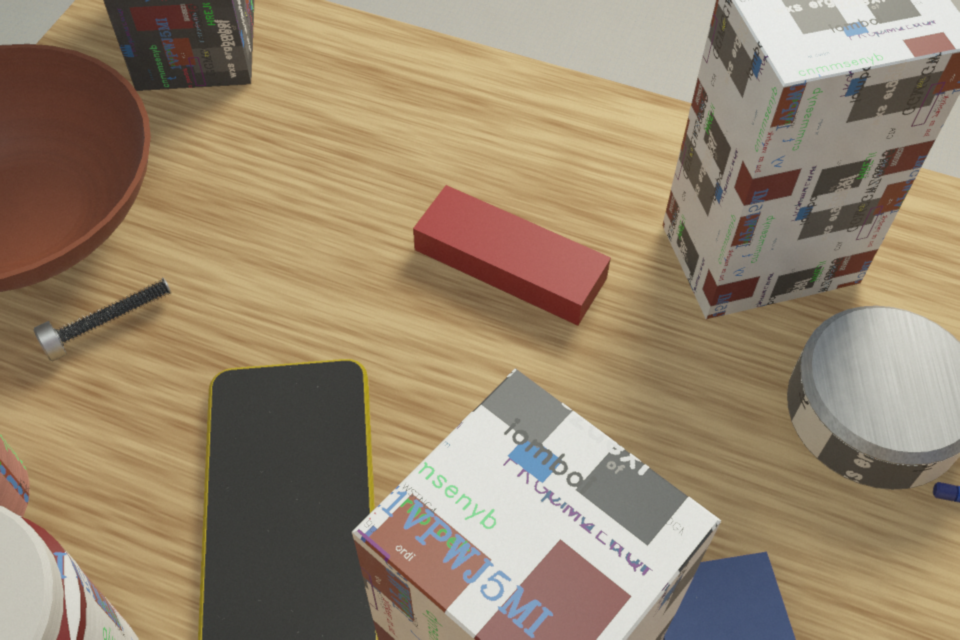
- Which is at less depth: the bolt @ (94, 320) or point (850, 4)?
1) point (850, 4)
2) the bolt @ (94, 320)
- 1
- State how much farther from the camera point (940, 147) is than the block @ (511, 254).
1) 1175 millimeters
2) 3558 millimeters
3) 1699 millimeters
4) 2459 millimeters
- 1
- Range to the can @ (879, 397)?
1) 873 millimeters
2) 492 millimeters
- 2
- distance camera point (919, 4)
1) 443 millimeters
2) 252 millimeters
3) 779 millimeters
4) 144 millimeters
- 1
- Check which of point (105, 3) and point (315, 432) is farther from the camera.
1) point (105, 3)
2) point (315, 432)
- 1
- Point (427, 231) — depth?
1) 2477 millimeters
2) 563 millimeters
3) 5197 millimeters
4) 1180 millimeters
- 2
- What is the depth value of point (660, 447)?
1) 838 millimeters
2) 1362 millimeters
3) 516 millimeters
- 3
